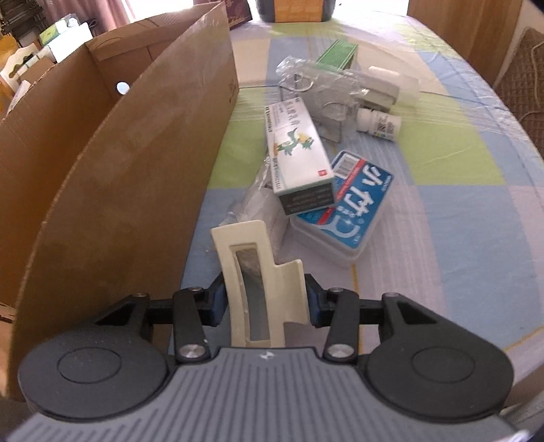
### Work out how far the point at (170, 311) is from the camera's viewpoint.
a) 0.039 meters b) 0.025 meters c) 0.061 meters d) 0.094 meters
d)

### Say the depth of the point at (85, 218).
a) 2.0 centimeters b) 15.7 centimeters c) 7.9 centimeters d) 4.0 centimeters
c)

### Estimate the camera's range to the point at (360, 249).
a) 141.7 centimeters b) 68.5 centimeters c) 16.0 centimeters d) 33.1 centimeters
c)

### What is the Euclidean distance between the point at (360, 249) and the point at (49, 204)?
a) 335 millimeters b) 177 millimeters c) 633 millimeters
a)

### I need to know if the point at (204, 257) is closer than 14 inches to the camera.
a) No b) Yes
b)

